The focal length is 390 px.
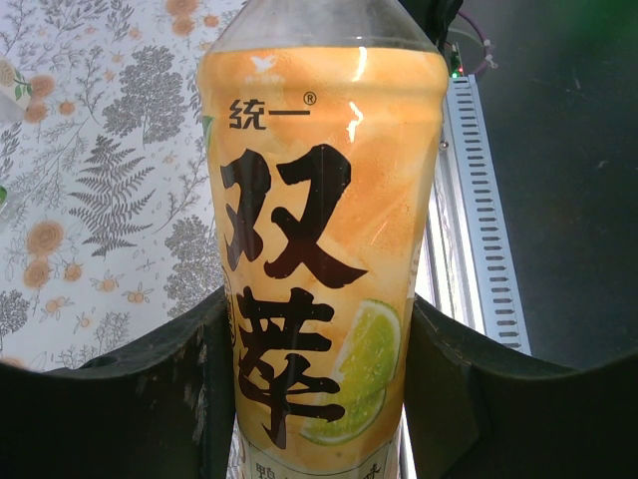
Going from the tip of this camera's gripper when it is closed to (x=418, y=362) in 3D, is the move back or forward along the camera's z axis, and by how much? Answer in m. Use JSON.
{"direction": "back", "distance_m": 0.048}

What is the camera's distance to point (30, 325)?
39.5 centimetres

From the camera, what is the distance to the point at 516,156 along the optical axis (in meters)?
0.446

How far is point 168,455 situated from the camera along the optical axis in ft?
0.242

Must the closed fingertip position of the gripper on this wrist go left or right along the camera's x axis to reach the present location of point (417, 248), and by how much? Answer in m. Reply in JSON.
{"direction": "right", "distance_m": 0.023}

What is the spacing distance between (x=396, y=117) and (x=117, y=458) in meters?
0.076

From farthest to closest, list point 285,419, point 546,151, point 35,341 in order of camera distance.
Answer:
point 546,151, point 35,341, point 285,419

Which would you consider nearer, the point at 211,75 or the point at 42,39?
the point at 211,75

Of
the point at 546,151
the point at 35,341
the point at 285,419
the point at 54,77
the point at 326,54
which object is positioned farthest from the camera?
the point at 54,77

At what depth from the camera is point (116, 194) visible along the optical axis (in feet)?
1.458

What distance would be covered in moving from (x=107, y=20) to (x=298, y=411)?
2.075 ft

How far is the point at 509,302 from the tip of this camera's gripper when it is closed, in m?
0.312

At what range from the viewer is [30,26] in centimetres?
54.0

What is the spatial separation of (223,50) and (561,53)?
57.2 cm

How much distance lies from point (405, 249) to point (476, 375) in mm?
31

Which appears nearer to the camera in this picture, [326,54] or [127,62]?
[326,54]

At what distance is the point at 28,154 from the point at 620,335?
679mm

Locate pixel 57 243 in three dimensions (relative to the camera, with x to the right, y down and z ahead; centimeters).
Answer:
(-28.4, 0.4, 42.5)

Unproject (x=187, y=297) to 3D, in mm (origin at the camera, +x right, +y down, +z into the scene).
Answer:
(-131, 59, 401)

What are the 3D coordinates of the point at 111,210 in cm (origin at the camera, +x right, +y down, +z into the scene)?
(-23.0, -3.4, 43.8)

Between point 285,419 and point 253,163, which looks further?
point 285,419

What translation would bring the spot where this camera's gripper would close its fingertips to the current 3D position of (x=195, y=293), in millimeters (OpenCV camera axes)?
(-124, 36, 253)

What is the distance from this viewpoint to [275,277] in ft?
0.281

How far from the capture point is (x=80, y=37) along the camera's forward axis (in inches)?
20.85

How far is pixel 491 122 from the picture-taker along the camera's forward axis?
46.2cm

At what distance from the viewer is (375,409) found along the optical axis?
99 millimetres

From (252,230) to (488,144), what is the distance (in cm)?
44.0
